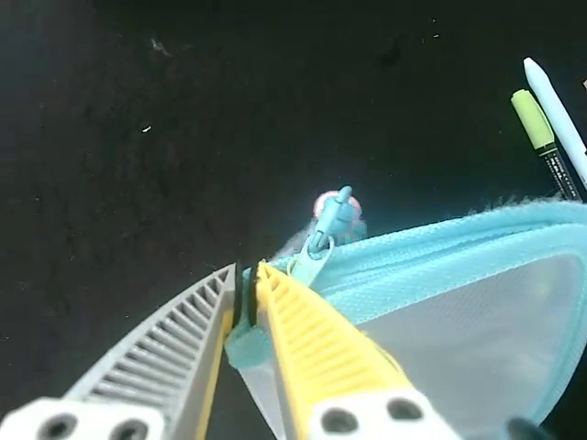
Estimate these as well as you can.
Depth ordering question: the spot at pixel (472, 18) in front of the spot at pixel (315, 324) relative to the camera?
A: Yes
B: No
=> B: No
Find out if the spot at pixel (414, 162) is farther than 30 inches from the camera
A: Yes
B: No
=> B: No
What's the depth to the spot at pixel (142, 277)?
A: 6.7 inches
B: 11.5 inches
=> B: 11.5 inches
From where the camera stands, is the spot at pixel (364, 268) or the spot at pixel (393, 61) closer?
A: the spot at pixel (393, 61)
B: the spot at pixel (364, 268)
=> B: the spot at pixel (364, 268)
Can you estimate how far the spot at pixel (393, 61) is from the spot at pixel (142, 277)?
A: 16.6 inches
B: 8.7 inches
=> B: 8.7 inches
